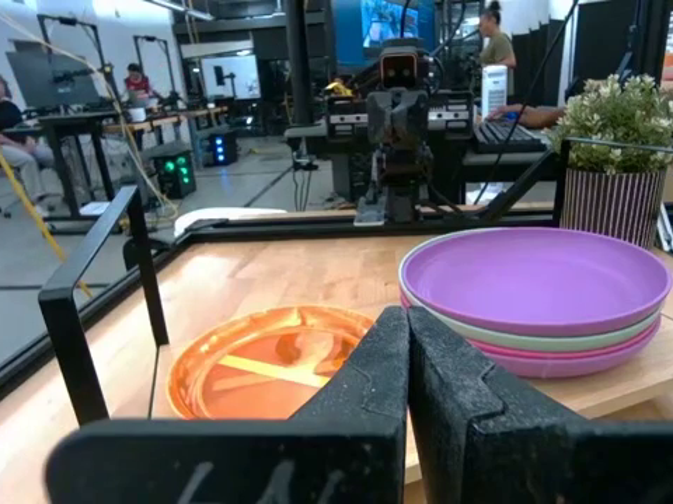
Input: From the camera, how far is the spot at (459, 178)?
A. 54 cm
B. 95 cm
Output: B
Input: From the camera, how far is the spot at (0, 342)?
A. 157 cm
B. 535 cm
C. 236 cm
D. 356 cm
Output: C
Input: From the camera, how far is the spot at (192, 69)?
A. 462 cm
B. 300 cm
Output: A
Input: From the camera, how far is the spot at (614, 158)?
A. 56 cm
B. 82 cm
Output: A
